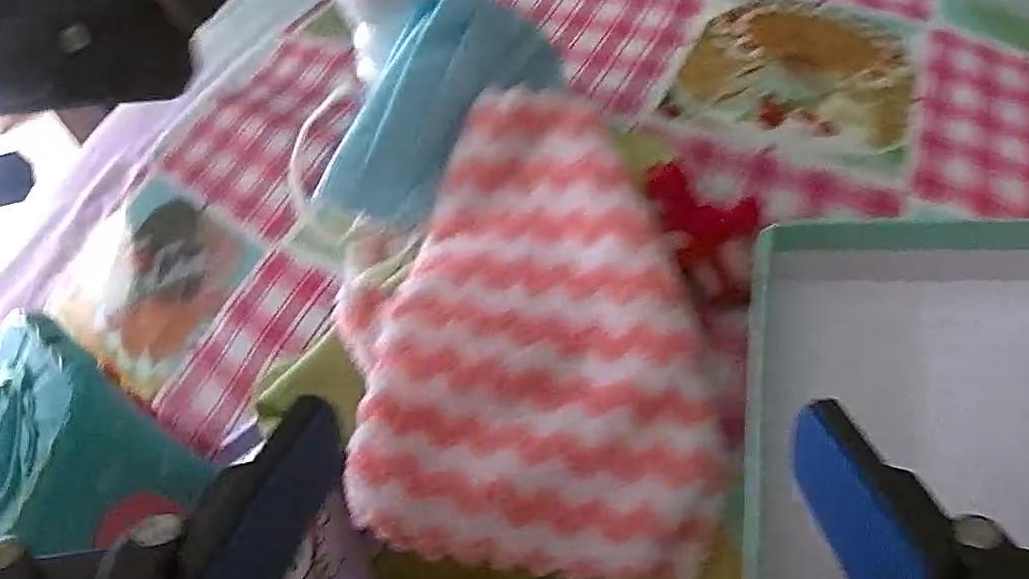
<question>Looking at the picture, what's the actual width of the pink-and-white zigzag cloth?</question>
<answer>108 mm</answer>
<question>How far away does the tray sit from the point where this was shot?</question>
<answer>176 mm</answer>
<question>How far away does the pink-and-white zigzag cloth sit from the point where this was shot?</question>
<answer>171 mm</answer>
